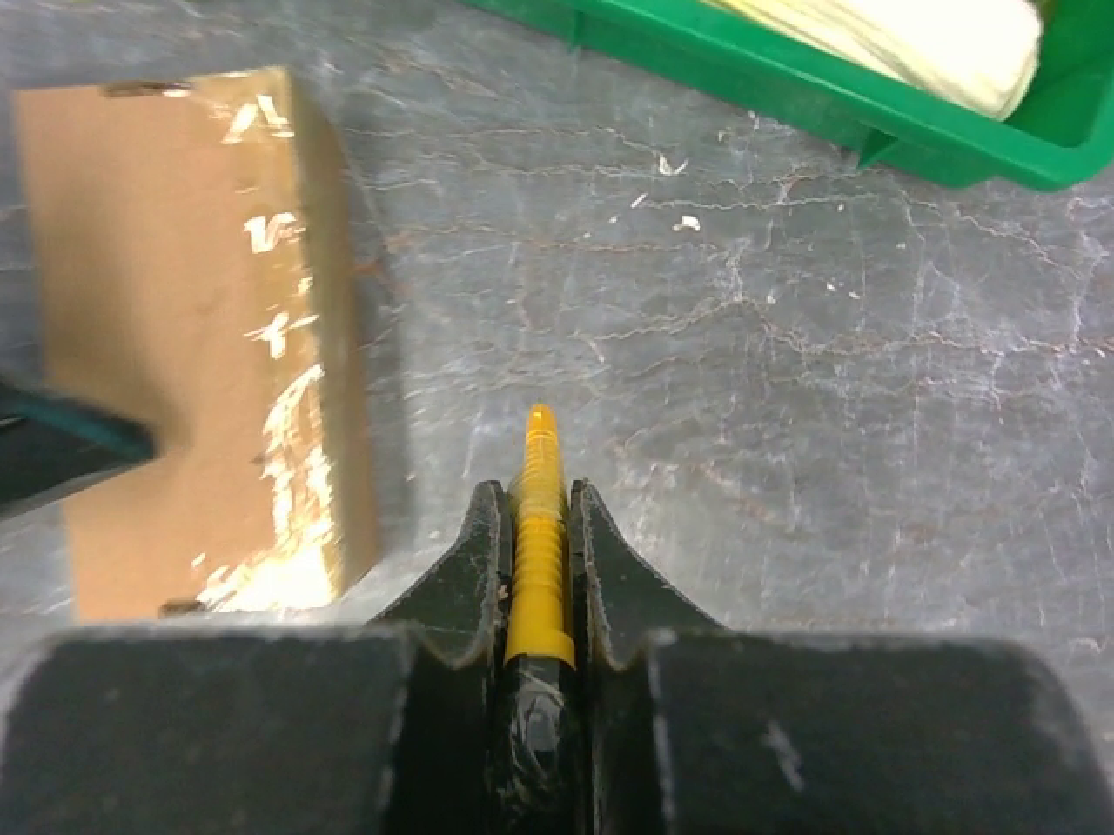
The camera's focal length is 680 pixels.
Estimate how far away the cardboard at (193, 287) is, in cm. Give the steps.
Actual size ≈ 17.7 cm
Edges: (174, 82), (224, 607)
Size in pixels = √((224 − 174)² + (607 − 82)²) = 527 px
Depth = focal length × actual size ÷ size in pixels = 680 × 17.7 ÷ 527 = 22.8 cm
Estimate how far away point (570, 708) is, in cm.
8.2
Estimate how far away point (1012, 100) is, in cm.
23.8
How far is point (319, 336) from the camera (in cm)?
23.0
